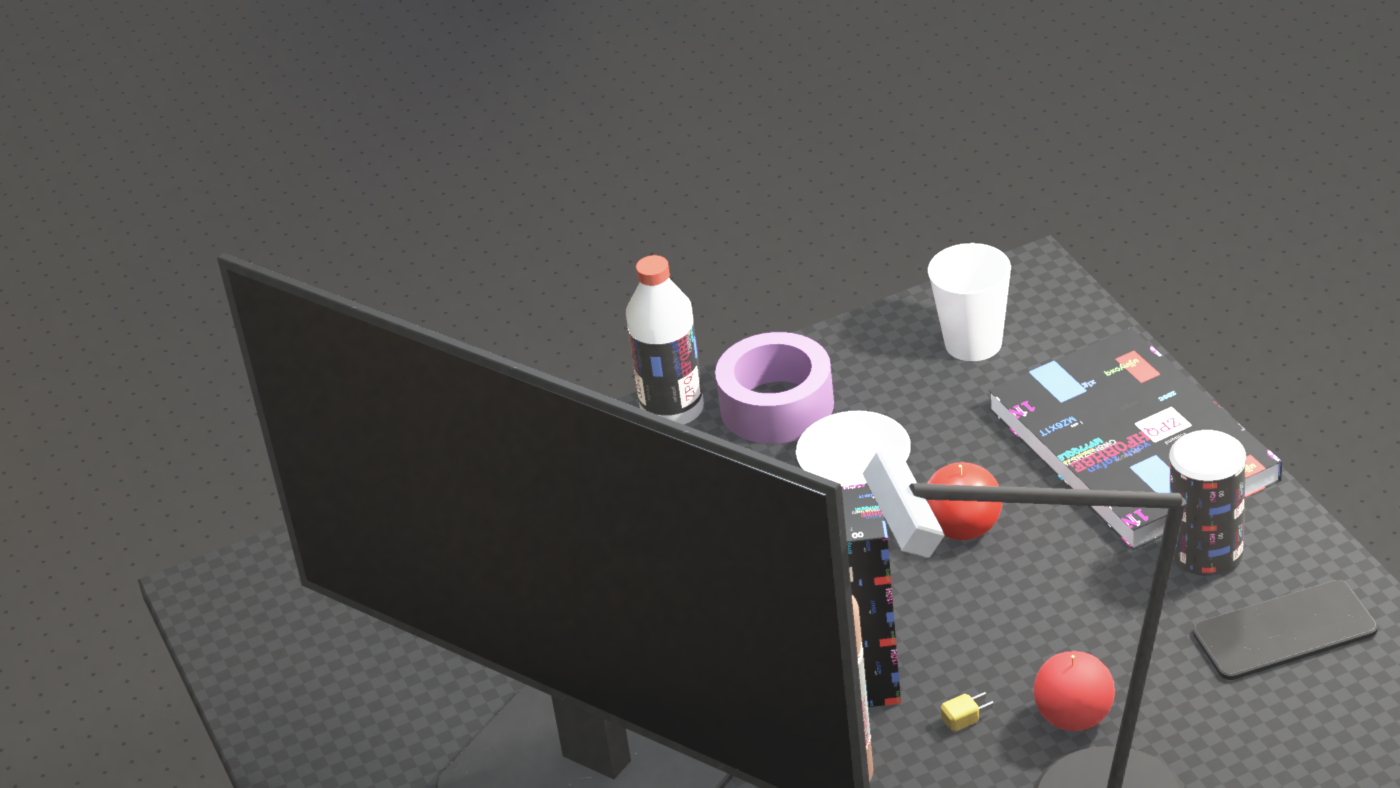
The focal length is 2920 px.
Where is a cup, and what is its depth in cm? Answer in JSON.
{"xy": [971, 299], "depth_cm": 281.5}
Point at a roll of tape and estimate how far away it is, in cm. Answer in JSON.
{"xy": [774, 366], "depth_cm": 287.2}
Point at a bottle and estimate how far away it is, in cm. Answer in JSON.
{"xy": [664, 345], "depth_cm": 278.3}
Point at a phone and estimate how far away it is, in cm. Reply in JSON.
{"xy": [1284, 629], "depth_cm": 254.2}
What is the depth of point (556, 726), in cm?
253.9
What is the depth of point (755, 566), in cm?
216.7
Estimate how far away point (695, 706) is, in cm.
232.5
